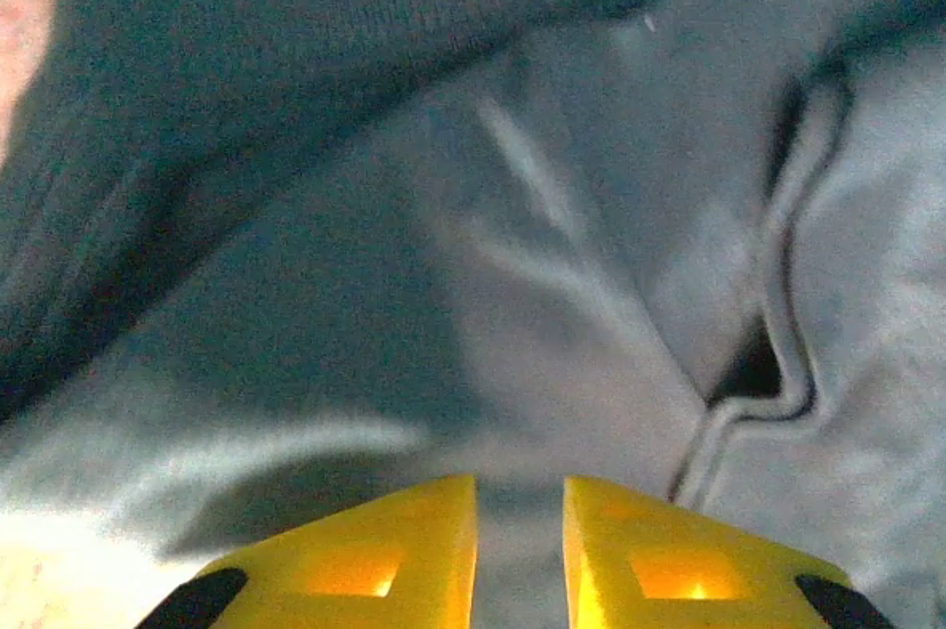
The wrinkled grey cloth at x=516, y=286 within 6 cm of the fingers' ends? Yes
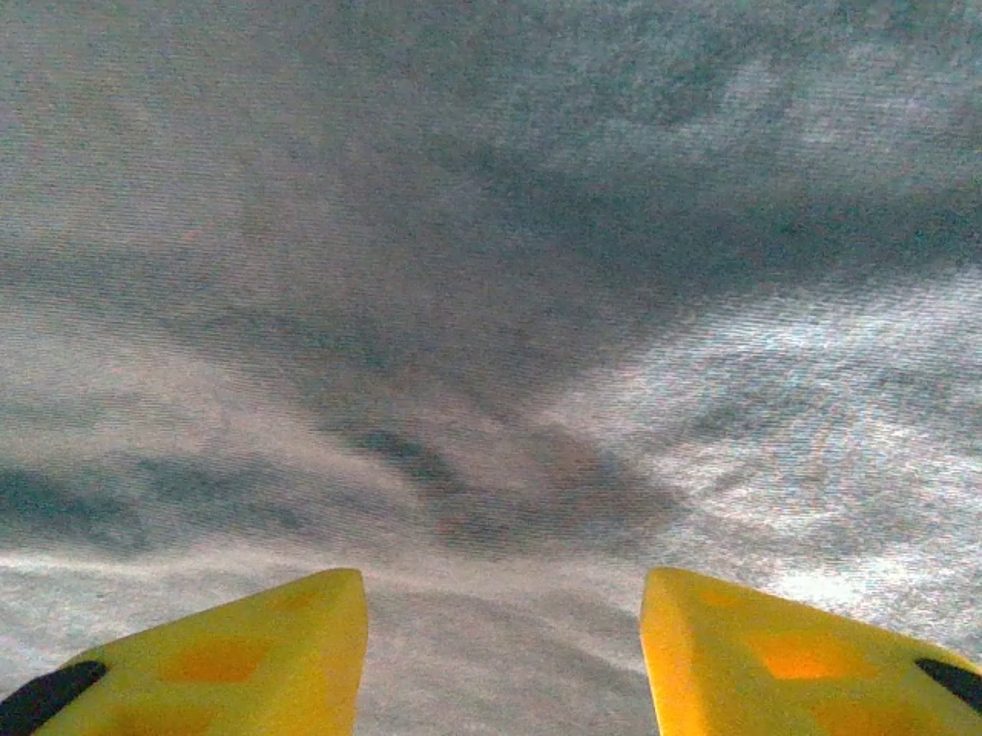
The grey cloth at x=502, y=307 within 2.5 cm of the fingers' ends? No
